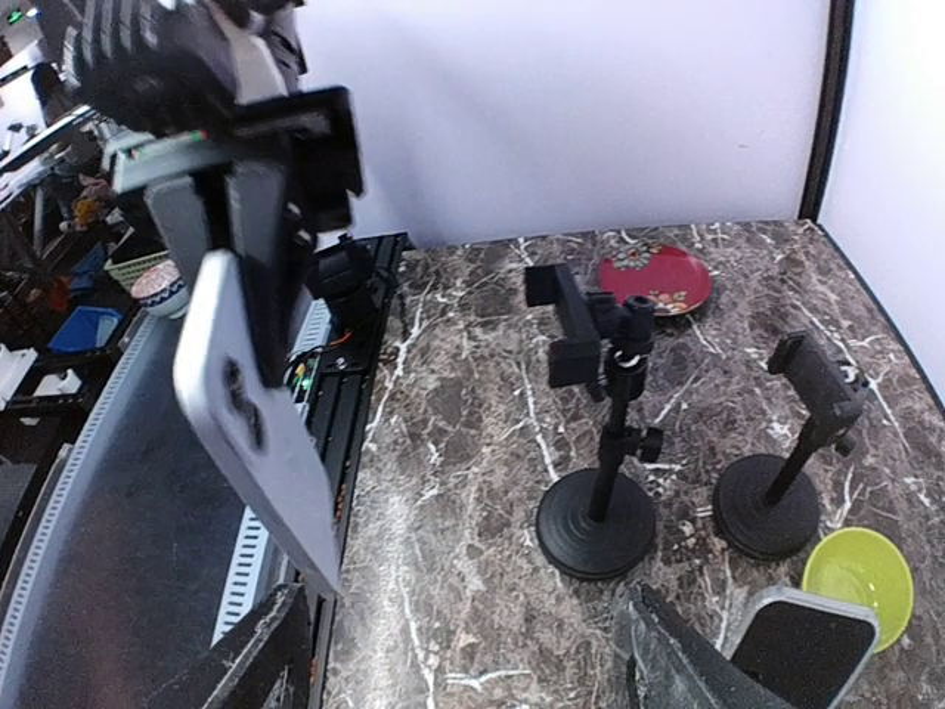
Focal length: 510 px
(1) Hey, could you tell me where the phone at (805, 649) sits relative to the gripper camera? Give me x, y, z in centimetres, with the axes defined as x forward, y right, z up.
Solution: [17.5, 16.6, -14.0]
